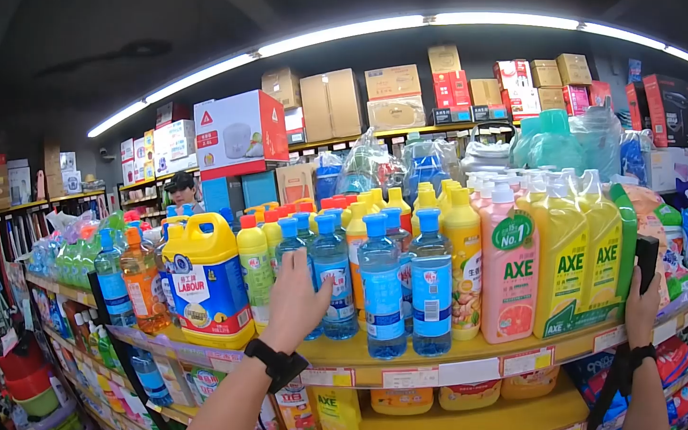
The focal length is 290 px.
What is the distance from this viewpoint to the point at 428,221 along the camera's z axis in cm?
39.9

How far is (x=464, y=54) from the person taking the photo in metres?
2.161

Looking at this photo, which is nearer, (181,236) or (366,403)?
(181,236)

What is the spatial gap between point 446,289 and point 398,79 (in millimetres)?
2247

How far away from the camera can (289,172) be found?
37.30 inches

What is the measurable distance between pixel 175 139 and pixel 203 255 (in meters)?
2.700

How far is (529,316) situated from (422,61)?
234.3 cm

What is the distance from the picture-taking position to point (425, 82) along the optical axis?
2.211m

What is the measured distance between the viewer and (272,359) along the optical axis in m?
0.310

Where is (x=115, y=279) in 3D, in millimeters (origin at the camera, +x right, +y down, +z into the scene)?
(-550, 159, 527)

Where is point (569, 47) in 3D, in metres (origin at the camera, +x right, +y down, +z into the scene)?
(2.202, -1.621, 1.819)

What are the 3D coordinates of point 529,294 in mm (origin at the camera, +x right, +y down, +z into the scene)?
(280, 121, 362)

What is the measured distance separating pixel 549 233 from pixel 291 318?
37.3 cm

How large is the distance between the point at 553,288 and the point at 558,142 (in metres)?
0.557

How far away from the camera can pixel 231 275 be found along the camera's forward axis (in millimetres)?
484

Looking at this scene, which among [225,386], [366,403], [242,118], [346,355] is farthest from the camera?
[242,118]

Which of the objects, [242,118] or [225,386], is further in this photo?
[242,118]

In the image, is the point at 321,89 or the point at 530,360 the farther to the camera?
the point at 321,89

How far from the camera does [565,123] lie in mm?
674

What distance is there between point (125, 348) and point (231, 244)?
1.721 ft

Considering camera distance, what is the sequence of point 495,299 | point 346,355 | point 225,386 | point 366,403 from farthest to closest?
point 366,403 > point 346,355 > point 495,299 > point 225,386

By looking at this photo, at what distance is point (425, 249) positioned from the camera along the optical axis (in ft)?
1.312

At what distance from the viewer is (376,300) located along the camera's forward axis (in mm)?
402
